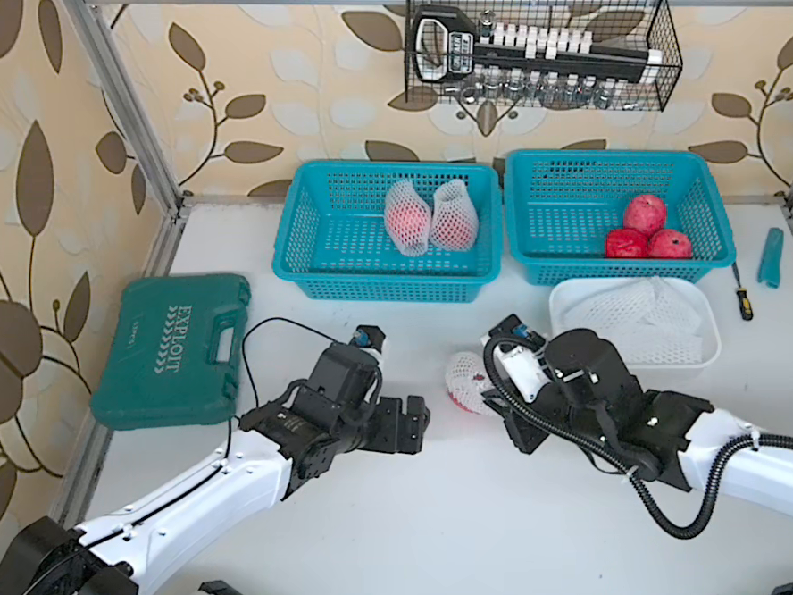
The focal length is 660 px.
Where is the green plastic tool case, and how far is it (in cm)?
(175, 355), 96.5 cm
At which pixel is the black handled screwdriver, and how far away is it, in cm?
(747, 309), 106.2 cm
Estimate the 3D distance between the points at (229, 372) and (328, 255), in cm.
28.4
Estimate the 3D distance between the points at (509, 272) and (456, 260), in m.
0.10
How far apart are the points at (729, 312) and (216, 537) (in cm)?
84.8
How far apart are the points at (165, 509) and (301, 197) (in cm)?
71.5
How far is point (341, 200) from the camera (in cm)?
118.8
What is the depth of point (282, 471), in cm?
57.7
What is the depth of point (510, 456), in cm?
74.0
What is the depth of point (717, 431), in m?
0.57
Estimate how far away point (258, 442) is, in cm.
59.5
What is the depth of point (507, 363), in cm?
73.1
